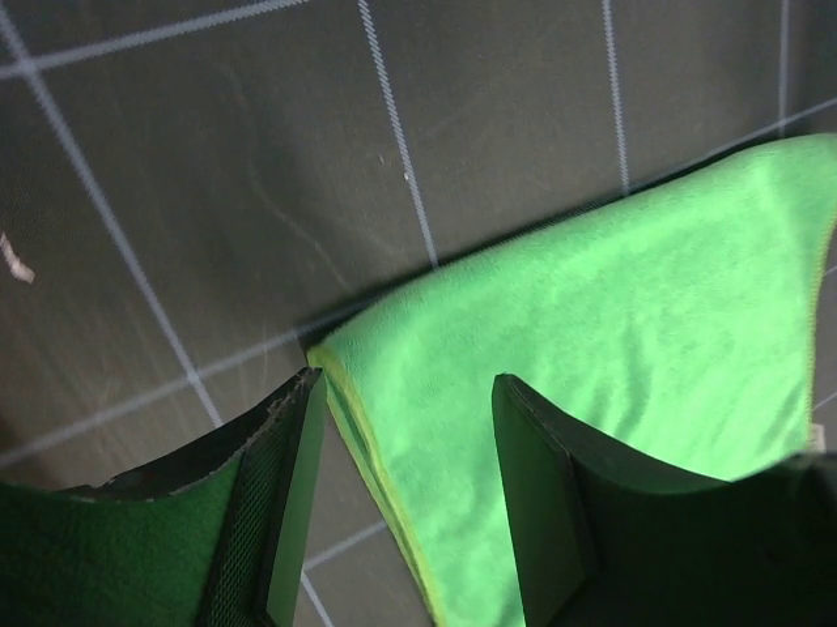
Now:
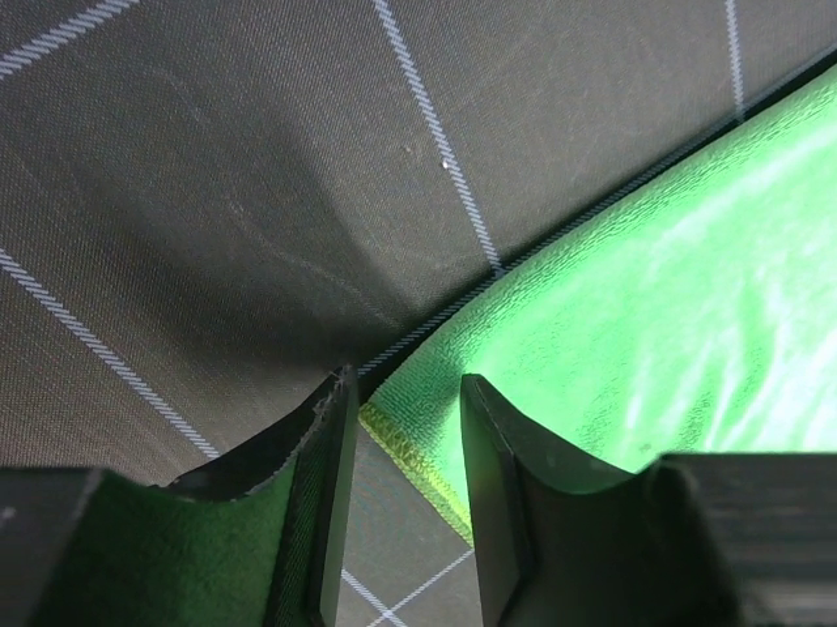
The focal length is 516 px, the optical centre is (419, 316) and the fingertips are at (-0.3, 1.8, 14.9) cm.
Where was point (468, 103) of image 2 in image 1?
[429, 138]
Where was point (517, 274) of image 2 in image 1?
[446, 272]
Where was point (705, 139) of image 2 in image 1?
[599, 203]
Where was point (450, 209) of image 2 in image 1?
[405, 211]
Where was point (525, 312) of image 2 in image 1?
[451, 301]
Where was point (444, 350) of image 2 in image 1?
[385, 318]
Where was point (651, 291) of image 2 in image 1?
[552, 311]
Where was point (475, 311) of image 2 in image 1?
[413, 292]
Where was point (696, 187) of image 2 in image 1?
[587, 232]
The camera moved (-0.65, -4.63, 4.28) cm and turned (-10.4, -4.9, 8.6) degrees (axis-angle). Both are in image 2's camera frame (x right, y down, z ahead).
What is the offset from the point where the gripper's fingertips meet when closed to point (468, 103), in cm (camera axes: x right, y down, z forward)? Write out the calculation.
Same point in image 1: (429, 138)
Lens distortion: small
Without the rotation = (429, 138) rotated by (10.4, 4.9, -8.6) degrees = (439, 21)
Parallax in y = 21 - 103 = -82 px
Pixels from centre = 21 - 316 = -295 px
Depth = (focal length * move down - pixels from centre * move ahead) / parallax = (516 * (-4.63) - (-295) * 4.28) / (-82) = (-2389.08 - (-1262.6)) / (-82) = -1126.48 / (-82) = 13.7 cm
Right of the camera = (x - centre x) * depth / focal length = (468 - 419) * 13.7 / 516 = 1.3 cm
Down from the camera = (y - centre y) * depth / focal length = (103 - 316) * 13.7 / 516 = -5.7 cm
Offset = (right, down, depth) - fingertips = (1.3, -5.7, 13.7) - (-0.3, 1.8, 14.9) = (1.6, -7.5, -1.2) cm
Between the fingers? no
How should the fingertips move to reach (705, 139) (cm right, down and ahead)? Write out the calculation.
Same point in image 1: (599, 203)
Lens distortion: small
Without the rotation = (599, 203) rotated by (10.4, 4.9, -8.6) degrees = (635, 61)
Parallax in y = 61 - 139 = -78 px
Pixels from centre = 61 - 316 = -255 px
Depth = (focal length * move down - pixels from centre * move ahead) / parallax = (516 * (-4.63) - (-255) * 4.28) / (-78) = (-2389.08 - (-1091.4)) / (-78) = -1297.68 / (-78) = 16.6 cm
Right of the camera ~ 9.3 cm
Down from the camera ~ -5.8 cm
Offset = (right, down, depth) - fingertips = (9.3, -5.8, 16.6) - (-0.3, 1.8, 14.9) = (9.6, -7.6, 1.7) cm
Between the fingers? no
